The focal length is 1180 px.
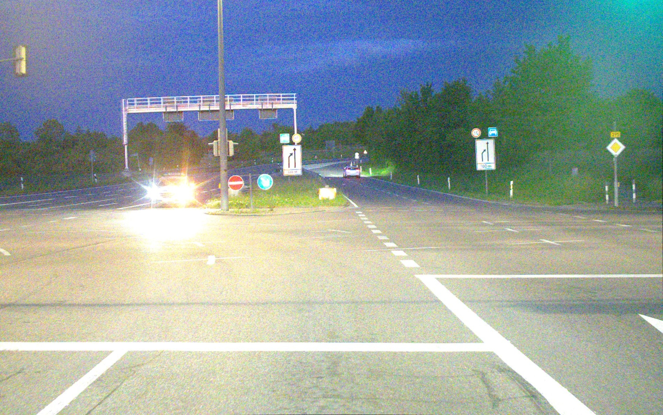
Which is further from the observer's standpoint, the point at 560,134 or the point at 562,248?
the point at 560,134

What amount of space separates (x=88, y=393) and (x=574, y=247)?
18.5 metres

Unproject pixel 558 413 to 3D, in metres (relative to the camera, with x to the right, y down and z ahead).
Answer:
(1.48, 1.35, 7.65)

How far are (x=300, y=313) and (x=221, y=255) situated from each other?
33.5 feet

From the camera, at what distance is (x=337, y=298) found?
49.3 ft

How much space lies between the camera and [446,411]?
313 inches

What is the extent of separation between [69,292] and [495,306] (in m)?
5.69

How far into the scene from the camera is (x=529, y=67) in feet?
254

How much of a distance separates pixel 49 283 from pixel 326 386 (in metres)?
9.32

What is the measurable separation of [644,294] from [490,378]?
7.11 meters

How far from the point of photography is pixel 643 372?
941cm

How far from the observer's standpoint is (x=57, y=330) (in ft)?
39.2

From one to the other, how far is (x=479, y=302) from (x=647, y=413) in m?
6.77

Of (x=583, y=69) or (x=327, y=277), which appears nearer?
(x=327, y=277)

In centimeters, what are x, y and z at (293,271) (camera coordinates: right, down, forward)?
(-57, 109, 1906)

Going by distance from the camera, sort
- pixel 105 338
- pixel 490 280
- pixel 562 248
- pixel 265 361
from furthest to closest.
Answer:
pixel 562 248, pixel 490 280, pixel 105 338, pixel 265 361

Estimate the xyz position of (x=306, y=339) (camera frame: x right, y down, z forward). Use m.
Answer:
(-0.21, 1.28, 11.24)

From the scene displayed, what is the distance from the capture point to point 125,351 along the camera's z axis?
34.6 ft

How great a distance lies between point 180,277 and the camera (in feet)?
60.1

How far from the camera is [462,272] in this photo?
19.2m

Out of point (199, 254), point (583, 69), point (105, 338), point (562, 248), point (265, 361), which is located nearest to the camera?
point (265, 361)

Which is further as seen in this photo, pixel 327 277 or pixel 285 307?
pixel 327 277

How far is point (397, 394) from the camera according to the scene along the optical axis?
845 centimetres
